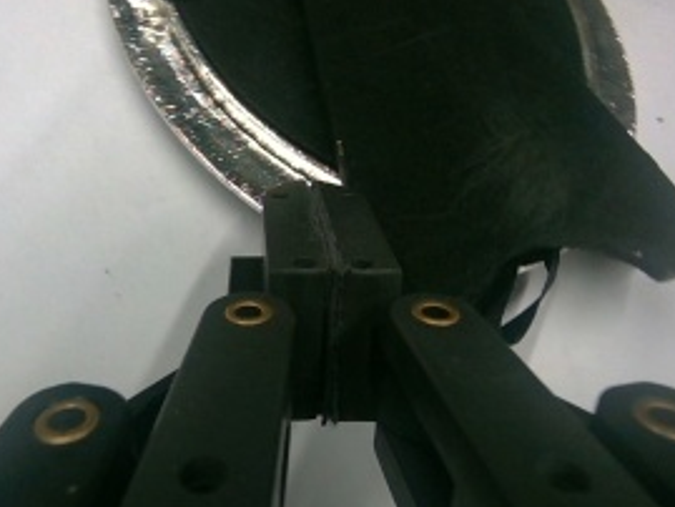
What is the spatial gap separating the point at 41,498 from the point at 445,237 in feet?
0.253

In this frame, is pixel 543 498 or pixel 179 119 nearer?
pixel 543 498

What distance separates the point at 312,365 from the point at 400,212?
0.122 feet

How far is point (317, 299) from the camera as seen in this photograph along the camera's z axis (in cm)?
7.8

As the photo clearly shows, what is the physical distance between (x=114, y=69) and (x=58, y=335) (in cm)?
6.6

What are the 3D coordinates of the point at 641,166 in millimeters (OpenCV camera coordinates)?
(58, -17, 112)

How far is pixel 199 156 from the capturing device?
0.111 meters

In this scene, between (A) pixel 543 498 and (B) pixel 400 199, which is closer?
(A) pixel 543 498

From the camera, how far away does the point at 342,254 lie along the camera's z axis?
0.081 metres

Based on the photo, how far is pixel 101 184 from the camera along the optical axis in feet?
0.368

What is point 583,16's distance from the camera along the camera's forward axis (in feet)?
0.488

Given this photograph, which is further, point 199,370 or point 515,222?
point 515,222

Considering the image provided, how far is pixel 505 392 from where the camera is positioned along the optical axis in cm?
6.3

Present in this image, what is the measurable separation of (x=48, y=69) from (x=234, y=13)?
46 millimetres

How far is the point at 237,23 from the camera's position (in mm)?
123

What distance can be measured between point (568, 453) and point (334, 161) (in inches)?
2.73

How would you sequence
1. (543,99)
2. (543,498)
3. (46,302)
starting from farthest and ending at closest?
(543,99) → (46,302) → (543,498)

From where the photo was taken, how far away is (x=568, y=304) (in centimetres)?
12.0

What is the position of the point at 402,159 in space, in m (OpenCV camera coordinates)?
(0.012, -0.019, 0.110)

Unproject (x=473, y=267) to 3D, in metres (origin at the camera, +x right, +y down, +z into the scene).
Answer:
(0.024, 0.002, 0.101)

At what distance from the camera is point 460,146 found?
0.112 m

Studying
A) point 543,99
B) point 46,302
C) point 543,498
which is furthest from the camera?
point 543,99

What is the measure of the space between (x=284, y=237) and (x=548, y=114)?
6.7cm
